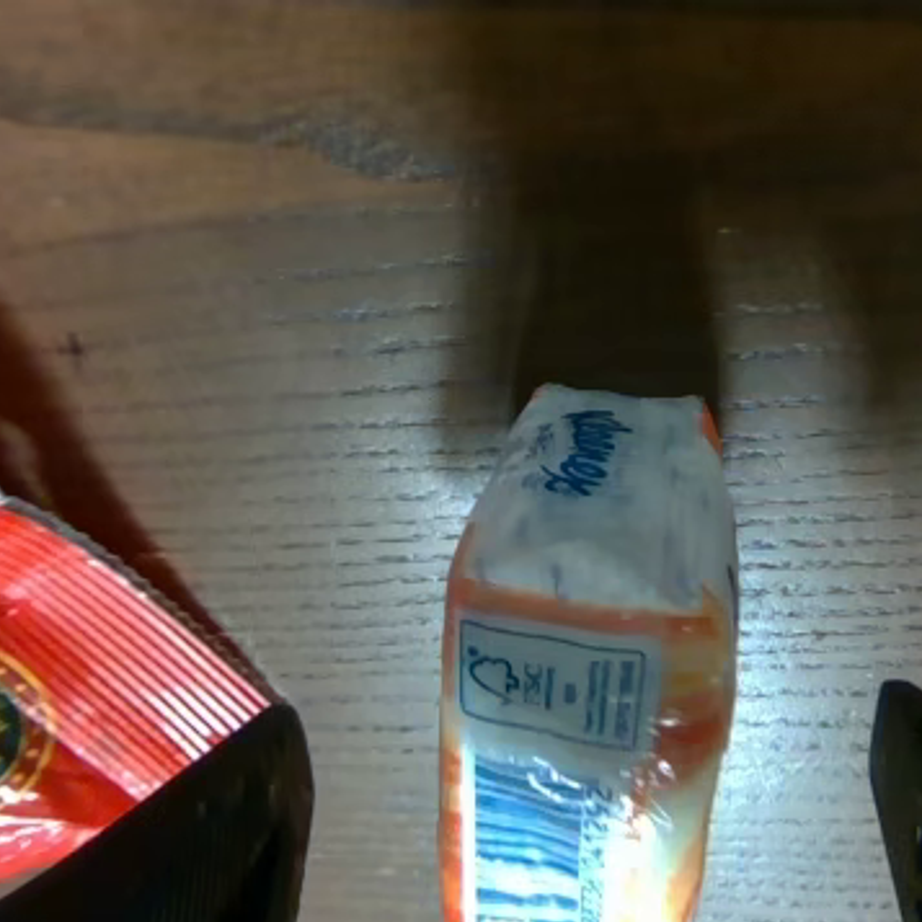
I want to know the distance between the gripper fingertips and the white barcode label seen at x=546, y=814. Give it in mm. about 16mm
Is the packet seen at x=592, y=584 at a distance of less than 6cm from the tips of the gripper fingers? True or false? true
